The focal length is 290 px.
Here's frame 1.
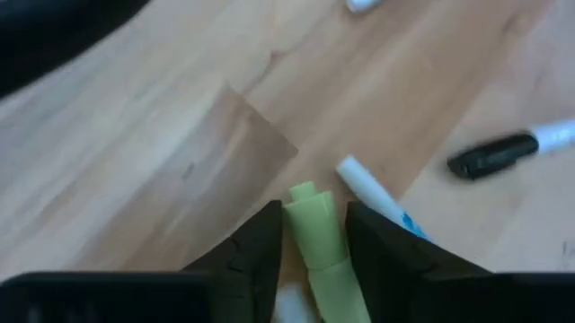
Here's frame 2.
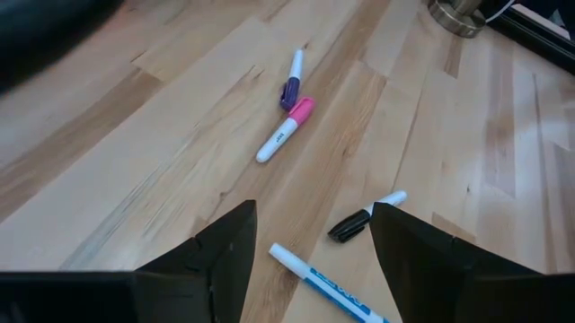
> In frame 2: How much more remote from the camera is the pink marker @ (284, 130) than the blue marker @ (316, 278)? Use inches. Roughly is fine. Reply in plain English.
The offset in depth of the pink marker @ (284, 130) relative to the blue marker @ (316, 278) is 2 in.
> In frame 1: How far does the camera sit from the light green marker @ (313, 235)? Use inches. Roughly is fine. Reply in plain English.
The distance between the lens and the light green marker @ (313, 235) is 4 in.
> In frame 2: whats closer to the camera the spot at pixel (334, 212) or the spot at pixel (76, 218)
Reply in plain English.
Of the two, the spot at pixel (334, 212) and the spot at pixel (76, 218), the one nearest the camera is the spot at pixel (76, 218).
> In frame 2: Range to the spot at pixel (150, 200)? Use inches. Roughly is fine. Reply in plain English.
The spot at pixel (150, 200) has a depth from the camera of 8 in.
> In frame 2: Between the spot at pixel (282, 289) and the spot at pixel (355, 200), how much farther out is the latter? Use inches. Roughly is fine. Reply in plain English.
From the camera, the spot at pixel (355, 200) is more distant than the spot at pixel (282, 289) by 2 in.
